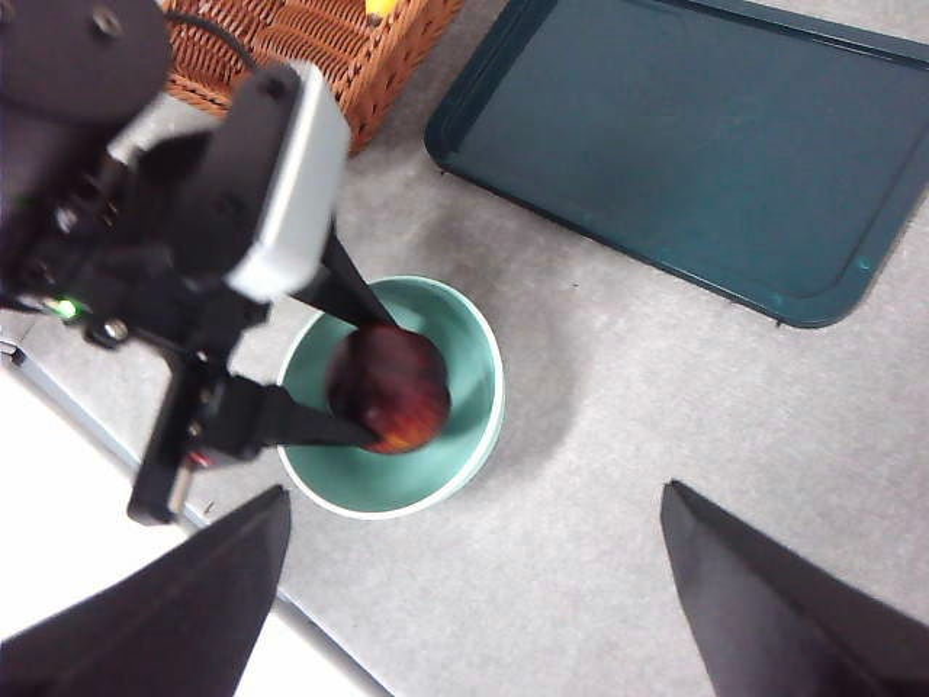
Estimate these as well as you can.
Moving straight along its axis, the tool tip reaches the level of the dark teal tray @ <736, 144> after 26 centimetres.
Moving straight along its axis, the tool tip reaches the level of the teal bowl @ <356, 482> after 17 centimetres.
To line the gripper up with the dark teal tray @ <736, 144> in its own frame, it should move 14 centimetres to the right and 5 centimetres up.
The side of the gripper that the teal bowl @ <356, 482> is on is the left.
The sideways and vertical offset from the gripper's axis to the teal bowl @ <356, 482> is 6 centimetres to the left and 11 centimetres down.
